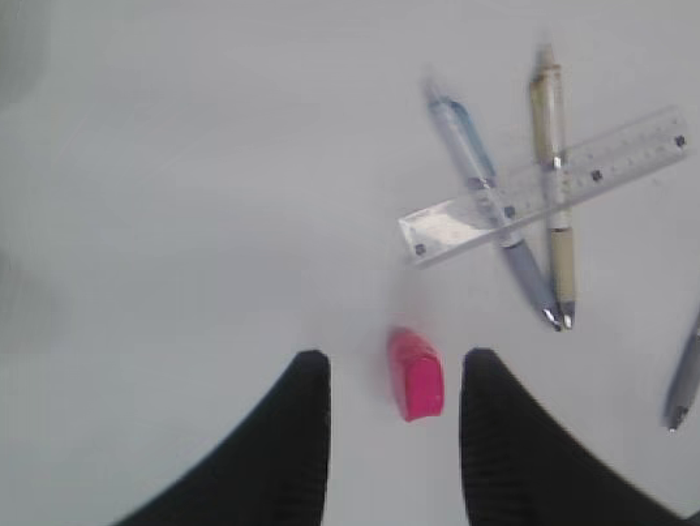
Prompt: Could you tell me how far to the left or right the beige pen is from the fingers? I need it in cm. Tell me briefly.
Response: 7.7 centimetres right, more or less.

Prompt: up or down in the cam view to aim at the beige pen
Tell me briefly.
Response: Up, in the image.

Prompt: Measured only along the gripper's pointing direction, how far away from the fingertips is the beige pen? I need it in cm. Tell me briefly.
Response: Estimated 22.7 centimetres.

